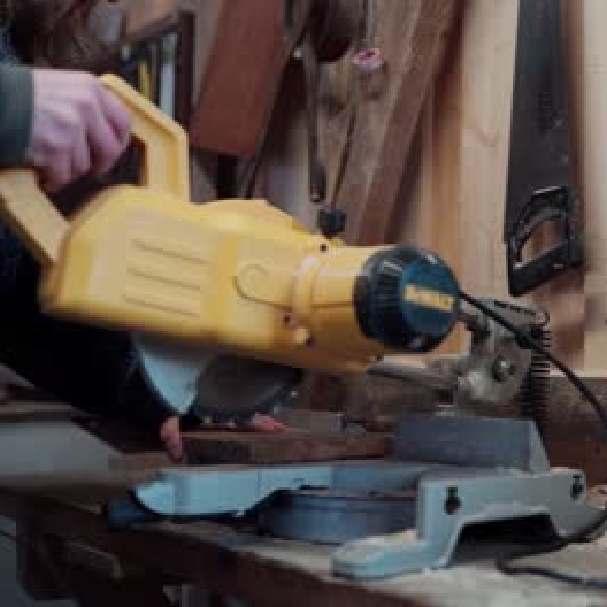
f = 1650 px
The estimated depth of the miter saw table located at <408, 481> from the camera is 64.8 in.
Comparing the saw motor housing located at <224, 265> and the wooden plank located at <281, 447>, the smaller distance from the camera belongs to the saw motor housing.
